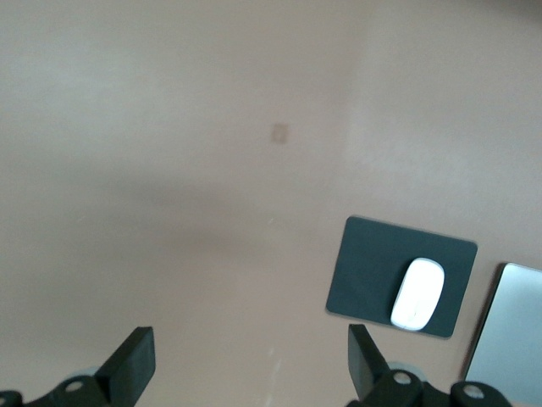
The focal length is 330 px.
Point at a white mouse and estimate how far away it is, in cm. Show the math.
Position in the image: (420, 290)
Edge pixels: (405, 328), (432, 260)
Size in pixels = sqrt((432 - 405)^2 + (328 - 260)^2) = 73 px
Physical size: about 11.8 cm
Depth = focal length * physical size / size in pixels = 330 * 11.8 / 73 = 53.3 cm
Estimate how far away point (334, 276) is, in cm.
52.3
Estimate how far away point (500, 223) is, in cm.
50.0
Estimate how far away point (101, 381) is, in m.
0.111
